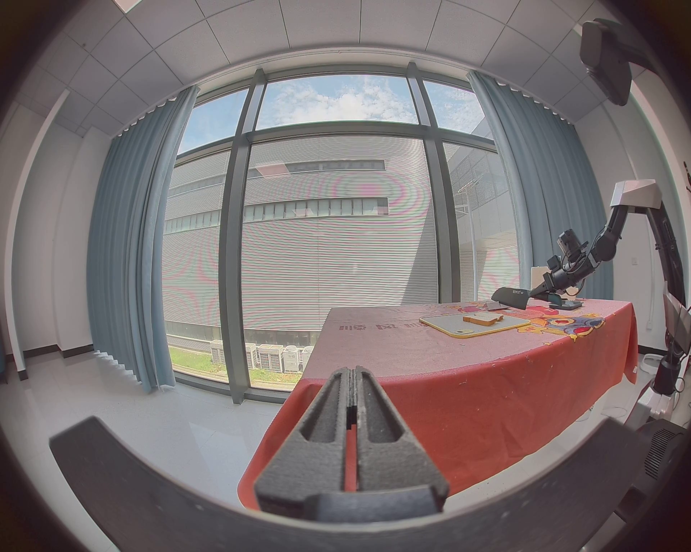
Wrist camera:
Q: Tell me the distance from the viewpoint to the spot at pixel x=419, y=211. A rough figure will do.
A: It's about 1.21 metres away.
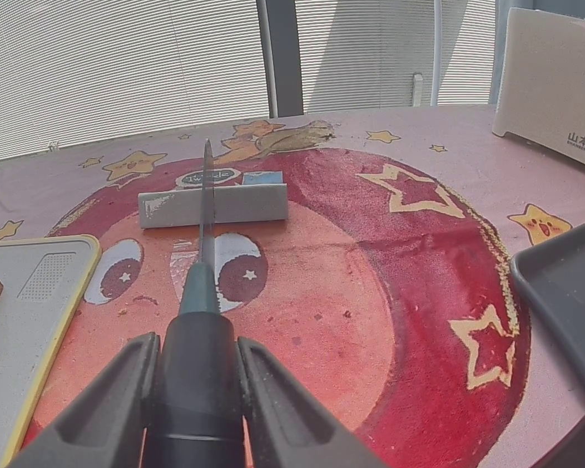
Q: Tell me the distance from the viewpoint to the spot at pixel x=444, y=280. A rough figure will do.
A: It's about 0.17 metres away.
